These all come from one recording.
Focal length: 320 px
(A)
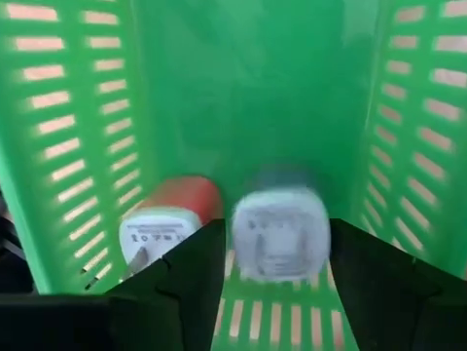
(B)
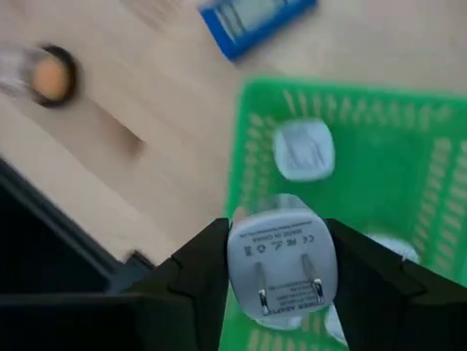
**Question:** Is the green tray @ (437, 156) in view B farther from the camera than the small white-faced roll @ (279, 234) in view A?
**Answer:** Yes.

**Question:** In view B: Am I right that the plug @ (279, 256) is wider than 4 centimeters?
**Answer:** No.

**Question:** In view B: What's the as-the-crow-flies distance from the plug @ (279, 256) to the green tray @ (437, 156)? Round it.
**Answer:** 14 centimeters.

